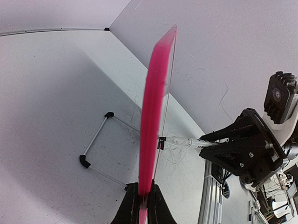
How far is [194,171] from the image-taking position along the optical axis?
1.595 feet

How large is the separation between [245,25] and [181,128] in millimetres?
529

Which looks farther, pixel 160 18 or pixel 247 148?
pixel 160 18

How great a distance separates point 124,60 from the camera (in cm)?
61.5

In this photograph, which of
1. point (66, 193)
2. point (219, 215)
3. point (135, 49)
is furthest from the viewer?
point (135, 49)

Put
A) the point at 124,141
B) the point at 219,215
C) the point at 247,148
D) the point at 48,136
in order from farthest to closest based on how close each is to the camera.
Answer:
the point at 219,215 > the point at 124,141 > the point at 48,136 > the point at 247,148

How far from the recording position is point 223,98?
2.222 feet

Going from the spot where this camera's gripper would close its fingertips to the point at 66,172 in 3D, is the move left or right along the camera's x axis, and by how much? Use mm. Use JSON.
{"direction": "left", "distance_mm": 131}

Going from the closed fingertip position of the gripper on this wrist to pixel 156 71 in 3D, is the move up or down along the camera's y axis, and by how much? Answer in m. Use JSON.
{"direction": "up", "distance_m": 0.065}

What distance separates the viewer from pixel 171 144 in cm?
49.0

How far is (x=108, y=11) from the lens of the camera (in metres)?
0.611

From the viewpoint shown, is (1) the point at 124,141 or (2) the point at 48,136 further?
(1) the point at 124,141

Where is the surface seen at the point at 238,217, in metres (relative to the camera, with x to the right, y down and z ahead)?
(0.397, 0.462, 0.485)

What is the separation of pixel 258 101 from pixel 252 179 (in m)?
0.608

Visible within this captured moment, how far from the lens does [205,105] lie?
0.719 m

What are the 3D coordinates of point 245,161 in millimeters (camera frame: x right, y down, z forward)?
(129, 67, 169)

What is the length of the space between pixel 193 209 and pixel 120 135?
0.291m

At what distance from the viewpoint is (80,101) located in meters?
0.341

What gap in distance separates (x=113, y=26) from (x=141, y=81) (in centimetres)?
37.1

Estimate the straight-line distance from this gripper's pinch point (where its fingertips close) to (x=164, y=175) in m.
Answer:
0.317

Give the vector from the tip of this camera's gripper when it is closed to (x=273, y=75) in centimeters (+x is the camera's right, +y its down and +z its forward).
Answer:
(14.2, -8.9, 4.0)

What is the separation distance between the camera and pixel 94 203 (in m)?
0.227

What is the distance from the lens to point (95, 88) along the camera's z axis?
404 mm

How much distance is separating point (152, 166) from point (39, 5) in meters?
0.512

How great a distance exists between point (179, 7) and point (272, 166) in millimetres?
687

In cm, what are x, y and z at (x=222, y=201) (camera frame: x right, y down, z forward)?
(29.0, 34.5, 47.8)

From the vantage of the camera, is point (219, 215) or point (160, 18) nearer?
point (219, 215)
